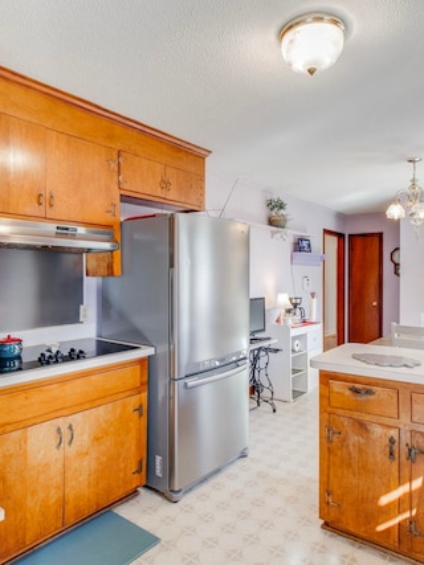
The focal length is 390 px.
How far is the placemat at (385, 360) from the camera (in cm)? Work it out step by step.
Edge pixels: (352, 357), (420, 363)
True size ≈ 36.1 cm
Size in pixels = √((420 − 352)² + (363 − 357)²) = 68 px
Distance from the camera = focal length × true size / size in pixels = 390 × 36.1 / 68 = 207.0 cm
